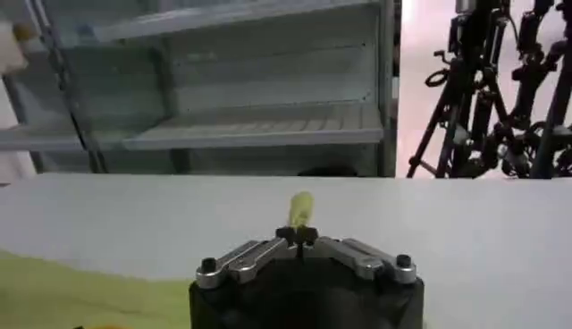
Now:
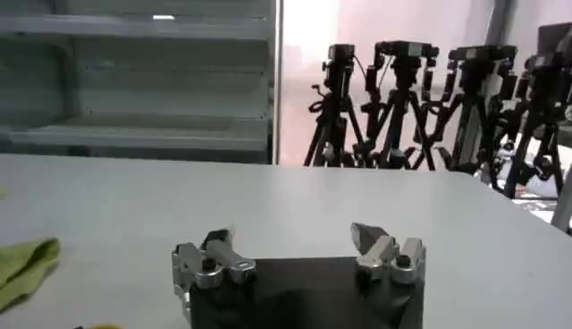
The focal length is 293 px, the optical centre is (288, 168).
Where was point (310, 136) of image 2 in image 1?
[427, 115]
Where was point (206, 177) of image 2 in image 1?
[350, 209]
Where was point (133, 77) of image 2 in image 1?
[224, 69]
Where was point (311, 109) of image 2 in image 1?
[428, 83]
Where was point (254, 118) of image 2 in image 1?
[357, 100]
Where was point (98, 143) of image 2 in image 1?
[199, 145]
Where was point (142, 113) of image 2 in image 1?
[235, 106]
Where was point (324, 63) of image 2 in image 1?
[456, 20]
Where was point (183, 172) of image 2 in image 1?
[315, 201]
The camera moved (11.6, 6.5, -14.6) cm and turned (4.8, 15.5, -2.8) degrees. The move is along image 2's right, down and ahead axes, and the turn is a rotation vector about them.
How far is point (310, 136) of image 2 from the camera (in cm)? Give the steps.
In image 1: (427, 115)
Lens distortion: small
Corrected for the turn = (427, 115) rotated by (-4.8, -15.5, 2.8) degrees = (340, 148)
Parallax in x = 340 - 310 = 30 px
Pixels from centre = 340 - 288 = 52 px
Depth = (focal length × move right - pixels from centre × move ahead) / parallax = (293 × 11.6 - 52 × (-14.6)) / 30 = (3398.8 - (-759.2)) / 30 = 4158 / 30 = 138.6 cm
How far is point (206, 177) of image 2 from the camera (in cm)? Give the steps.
In image 1: (350, 209)
Lens distortion: small
Corrected for the turn = (350, 209) rotated by (-4.8, -15.5, 2.8) degrees = (267, 235)
Parallax in x = 267 - 206 = 61 px
Pixels from centre = 267 - 288 = -21 px
Depth = (focal length × move right - pixels from centre × move ahead) / parallax = (293 × 11.6 - (-21) × (-14.6)) / 61 = (3398.8 - 306.6) / 61 = 3092.2 / 61 = 50.7 cm
